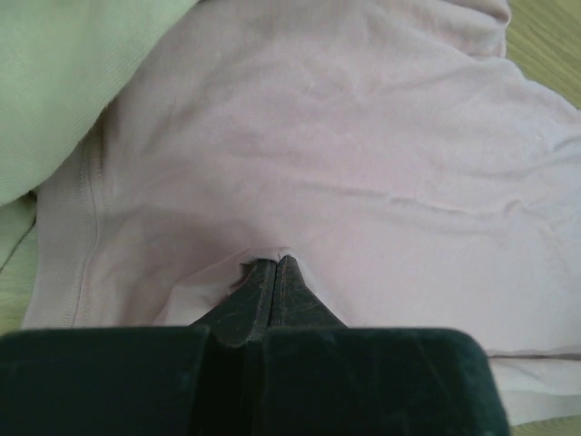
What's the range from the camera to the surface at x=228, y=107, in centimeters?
I'd say 18.5 cm.

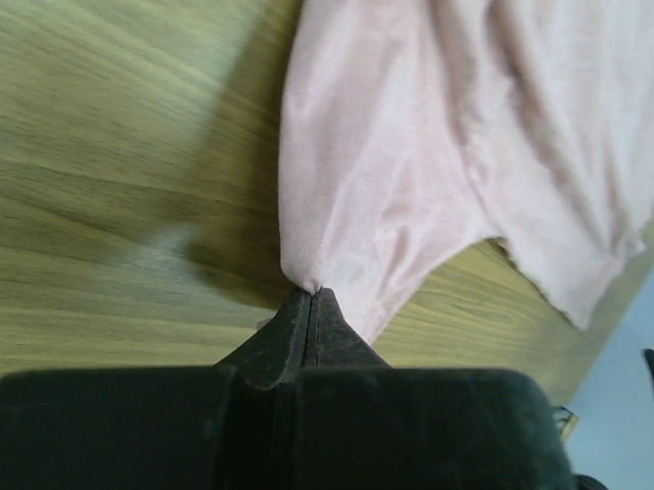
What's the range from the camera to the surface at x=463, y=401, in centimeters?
I'd say 3.3 cm.

